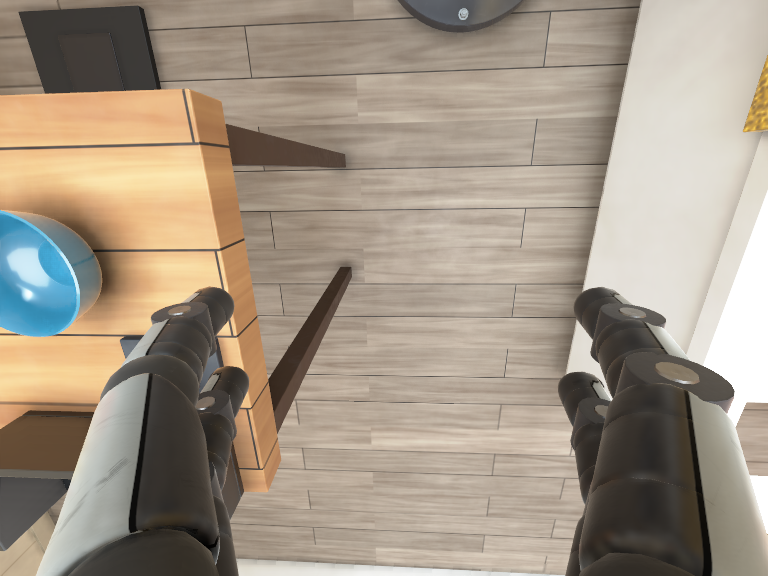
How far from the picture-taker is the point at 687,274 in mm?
645

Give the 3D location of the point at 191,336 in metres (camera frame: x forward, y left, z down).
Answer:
(0.093, 0.055, 0.014)

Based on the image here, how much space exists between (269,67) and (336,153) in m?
0.356

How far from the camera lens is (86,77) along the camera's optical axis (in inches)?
38.33

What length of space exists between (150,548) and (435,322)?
1.200 m

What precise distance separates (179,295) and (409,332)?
3.202 feet

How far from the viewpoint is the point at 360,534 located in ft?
5.376

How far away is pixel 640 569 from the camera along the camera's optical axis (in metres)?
0.036

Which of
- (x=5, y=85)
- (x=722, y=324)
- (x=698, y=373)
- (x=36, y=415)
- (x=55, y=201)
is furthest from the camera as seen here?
(x=5, y=85)

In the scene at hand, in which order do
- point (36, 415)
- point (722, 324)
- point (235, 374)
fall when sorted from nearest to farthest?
point (235, 374) → point (36, 415) → point (722, 324)

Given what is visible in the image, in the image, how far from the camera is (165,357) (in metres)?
0.078

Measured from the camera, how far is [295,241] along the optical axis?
3.732 ft

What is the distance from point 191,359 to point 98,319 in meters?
0.347

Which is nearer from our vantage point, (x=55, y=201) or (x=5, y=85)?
(x=55, y=201)

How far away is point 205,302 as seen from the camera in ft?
0.379

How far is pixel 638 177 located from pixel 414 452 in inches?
50.33

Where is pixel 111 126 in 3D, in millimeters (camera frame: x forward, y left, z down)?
(269, 225, -133)

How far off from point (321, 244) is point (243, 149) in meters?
0.764

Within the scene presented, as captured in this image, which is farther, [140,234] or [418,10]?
[418,10]

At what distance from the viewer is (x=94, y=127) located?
27.0 cm

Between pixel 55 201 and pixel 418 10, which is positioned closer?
pixel 55 201

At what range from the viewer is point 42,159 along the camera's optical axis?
0.923ft

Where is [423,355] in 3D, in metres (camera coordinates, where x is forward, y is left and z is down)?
(1.265, -0.153, 0.262)
